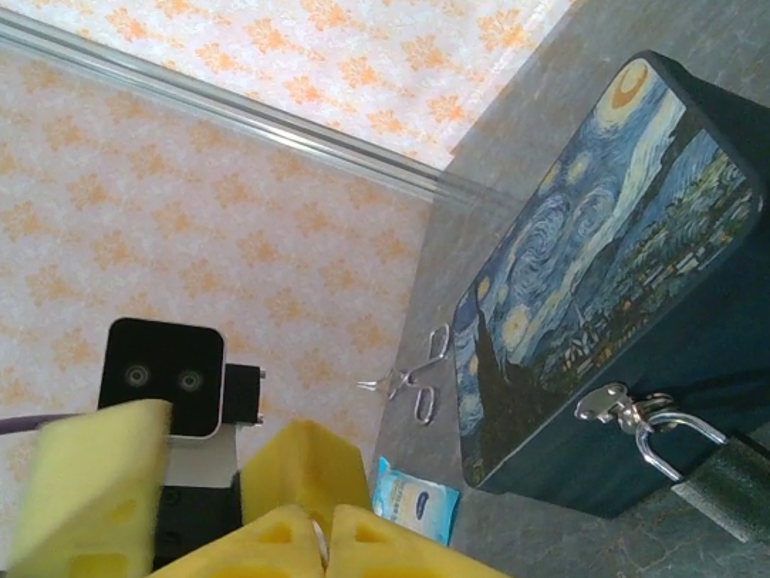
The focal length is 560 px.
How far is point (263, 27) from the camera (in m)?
0.678
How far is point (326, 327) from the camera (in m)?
0.791
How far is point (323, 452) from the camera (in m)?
0.112
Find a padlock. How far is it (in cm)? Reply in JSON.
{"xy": [732, 487], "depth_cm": 19.1}
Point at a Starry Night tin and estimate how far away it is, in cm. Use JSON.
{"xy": [631, 274], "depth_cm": 19.2}
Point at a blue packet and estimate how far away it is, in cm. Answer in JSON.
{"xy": [411, 502], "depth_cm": 48.7}
